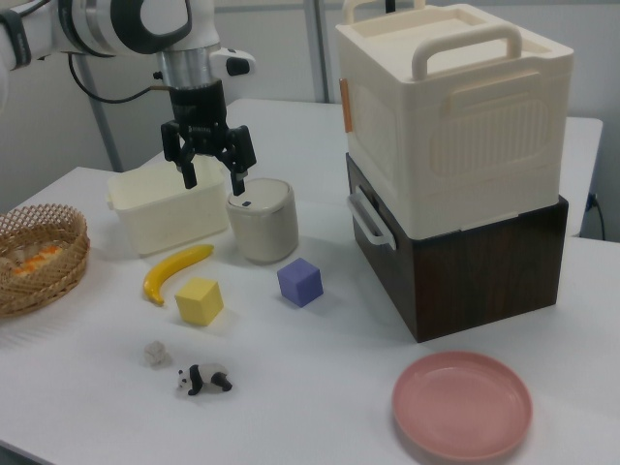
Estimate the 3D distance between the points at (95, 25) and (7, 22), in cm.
9.5
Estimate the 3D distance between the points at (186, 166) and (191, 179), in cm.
2.4
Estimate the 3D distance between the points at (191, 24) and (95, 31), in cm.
12.1
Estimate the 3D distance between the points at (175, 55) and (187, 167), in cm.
18.9
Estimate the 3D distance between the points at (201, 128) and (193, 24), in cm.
14.7
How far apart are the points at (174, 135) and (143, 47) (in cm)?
19.8
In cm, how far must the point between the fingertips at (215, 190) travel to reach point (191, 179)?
4.6
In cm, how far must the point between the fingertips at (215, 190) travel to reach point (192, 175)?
4.7
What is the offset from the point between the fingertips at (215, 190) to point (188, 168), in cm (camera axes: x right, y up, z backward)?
-4.2, 3.5, -0.4
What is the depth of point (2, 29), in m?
0.66
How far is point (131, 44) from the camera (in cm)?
69.0
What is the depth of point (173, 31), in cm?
71.1
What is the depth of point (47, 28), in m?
0.71
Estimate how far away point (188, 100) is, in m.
0.80
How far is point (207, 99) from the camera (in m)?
0.81
